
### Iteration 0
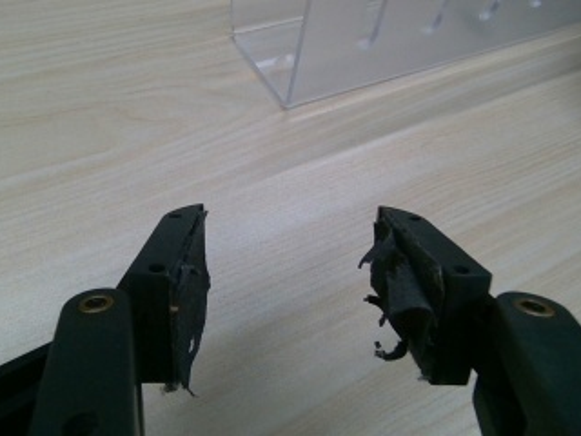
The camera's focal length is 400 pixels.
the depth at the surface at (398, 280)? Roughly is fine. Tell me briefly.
Approximately 9 cm.
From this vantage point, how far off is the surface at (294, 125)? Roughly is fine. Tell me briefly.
It's 20 cm away.
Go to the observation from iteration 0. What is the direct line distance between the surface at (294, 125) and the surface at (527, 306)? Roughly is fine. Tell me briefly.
Best guess: 15 cm.

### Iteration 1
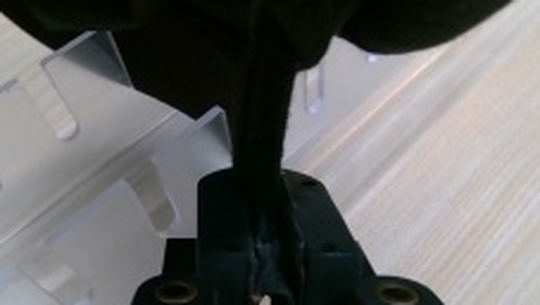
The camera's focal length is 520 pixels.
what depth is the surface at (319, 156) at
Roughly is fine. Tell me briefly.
Somewhere near 25 cm.
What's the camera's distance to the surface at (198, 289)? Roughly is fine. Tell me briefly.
Maybe 7 cm.
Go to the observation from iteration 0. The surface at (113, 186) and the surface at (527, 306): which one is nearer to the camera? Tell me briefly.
The surface at (527, 306) is closer to the camera.
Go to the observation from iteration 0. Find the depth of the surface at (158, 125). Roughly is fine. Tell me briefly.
It's 18 cm away.
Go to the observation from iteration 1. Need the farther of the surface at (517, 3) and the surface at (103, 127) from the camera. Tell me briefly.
The surface at (517, 3), I'd say.
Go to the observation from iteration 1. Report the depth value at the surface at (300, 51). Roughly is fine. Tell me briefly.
That's 8 cm.
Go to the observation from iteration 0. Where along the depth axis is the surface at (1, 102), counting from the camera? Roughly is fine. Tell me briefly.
Close to 17 cm.
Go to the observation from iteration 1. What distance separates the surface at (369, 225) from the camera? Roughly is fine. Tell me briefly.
Depth: 22 cm.
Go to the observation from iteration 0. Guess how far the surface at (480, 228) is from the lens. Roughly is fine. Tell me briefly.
Maybe 18 cm.
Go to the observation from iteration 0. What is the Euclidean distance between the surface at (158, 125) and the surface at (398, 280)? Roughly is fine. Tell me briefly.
My estimate is 14 cm.
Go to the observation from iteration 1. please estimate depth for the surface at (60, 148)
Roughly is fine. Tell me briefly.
I'd estimate 21 cm.
